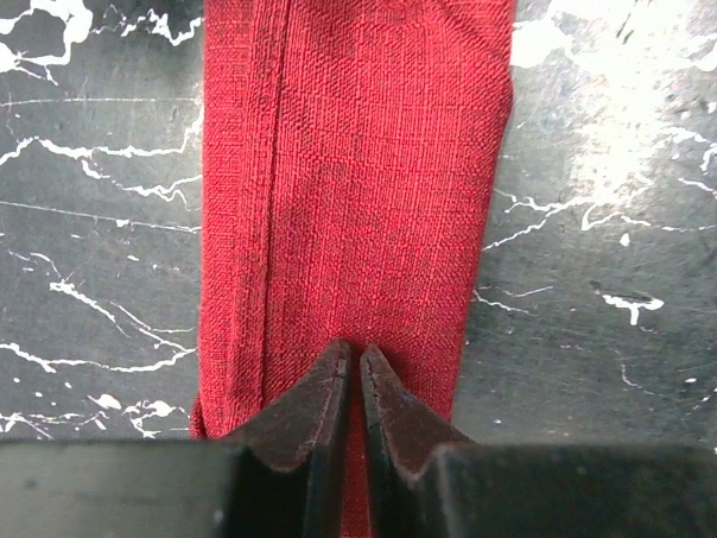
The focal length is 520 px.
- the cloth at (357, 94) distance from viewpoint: 13.8 centimeters
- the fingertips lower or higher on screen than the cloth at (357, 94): lower
